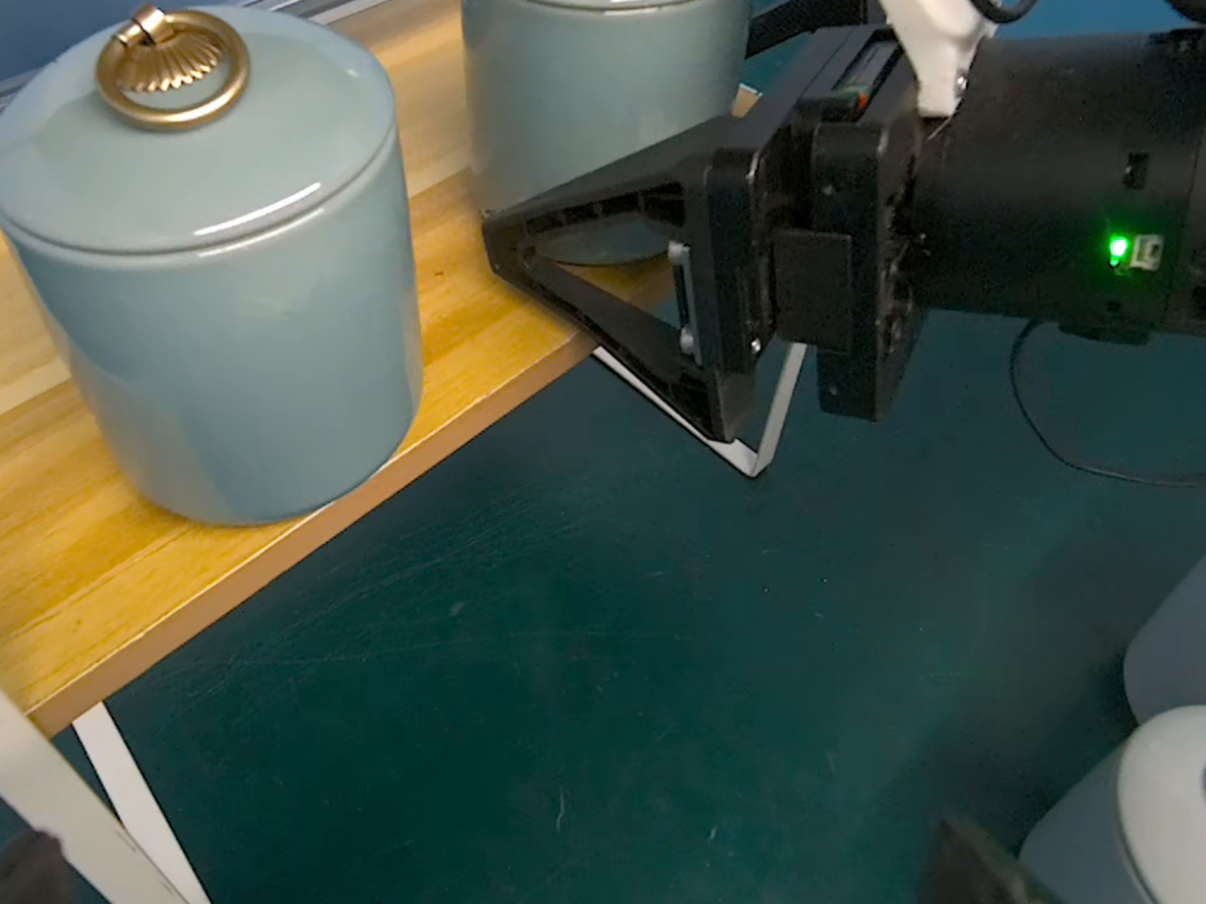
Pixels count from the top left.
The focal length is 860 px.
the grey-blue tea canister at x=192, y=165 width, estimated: 7 cm
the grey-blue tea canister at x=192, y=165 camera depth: 14 cm
